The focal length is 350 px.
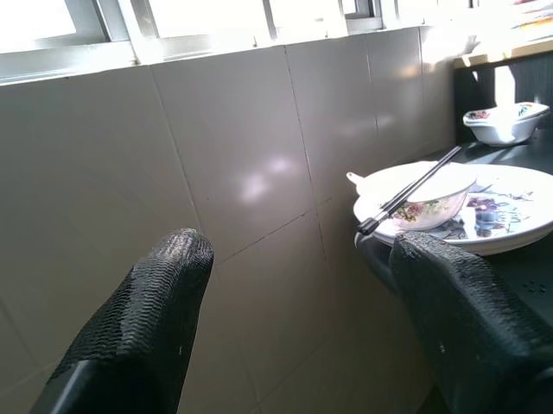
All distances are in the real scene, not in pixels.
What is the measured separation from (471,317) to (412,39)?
770 millimetres

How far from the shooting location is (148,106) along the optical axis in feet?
1.167

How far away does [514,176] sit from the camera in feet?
1.436

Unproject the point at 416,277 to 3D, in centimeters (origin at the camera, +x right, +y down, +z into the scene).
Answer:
(3.5, 1.8, 8.9)

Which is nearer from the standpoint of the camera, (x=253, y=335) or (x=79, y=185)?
(x=79, y=185)

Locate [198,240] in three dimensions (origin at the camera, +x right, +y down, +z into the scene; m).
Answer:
(-0.021, 0.009, 0.090)

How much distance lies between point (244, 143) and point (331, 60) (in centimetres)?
21.0

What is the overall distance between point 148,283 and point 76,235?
0.306 meters

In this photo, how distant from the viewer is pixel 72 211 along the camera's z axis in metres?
0.323

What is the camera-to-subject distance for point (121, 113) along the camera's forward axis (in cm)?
33.9

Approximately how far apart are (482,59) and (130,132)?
31.02 inches

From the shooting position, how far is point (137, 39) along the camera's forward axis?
1.342 ft

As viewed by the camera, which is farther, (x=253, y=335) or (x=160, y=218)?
(x=253, y=335)

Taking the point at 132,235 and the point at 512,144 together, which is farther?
the point at 512,144

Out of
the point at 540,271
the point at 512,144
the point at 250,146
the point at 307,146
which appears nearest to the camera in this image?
the point at 540,271

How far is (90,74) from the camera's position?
0.316 metres

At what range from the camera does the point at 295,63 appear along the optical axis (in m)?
0.490

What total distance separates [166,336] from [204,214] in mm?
362

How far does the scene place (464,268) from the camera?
0.242 feet

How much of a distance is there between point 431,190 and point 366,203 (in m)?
0.073

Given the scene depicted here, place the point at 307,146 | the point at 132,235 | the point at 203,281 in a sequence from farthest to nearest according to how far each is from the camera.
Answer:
the point at 307,146 → the point at 132,235 → the point at 203,281

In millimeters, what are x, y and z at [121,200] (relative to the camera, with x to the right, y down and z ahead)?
(-157, -6, 351)

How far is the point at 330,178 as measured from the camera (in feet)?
1.879
